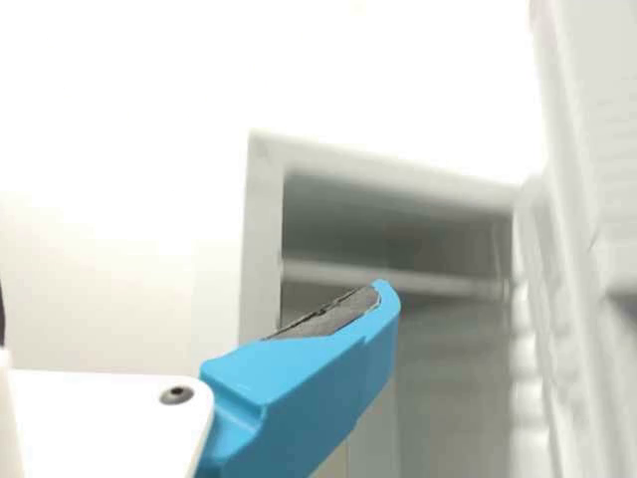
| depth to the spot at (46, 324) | 29.0 centimetres |
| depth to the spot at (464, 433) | 31.7 centimetres |
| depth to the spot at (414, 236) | 34.6 centimetres |
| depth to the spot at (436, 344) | 33.0 centimetres |
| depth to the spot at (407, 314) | 33.3 centimetres |
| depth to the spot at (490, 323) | 33.9 centimetres |
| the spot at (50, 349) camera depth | 28.6 centimetres |
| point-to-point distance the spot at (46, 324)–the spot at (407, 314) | 24.4 centimetres |
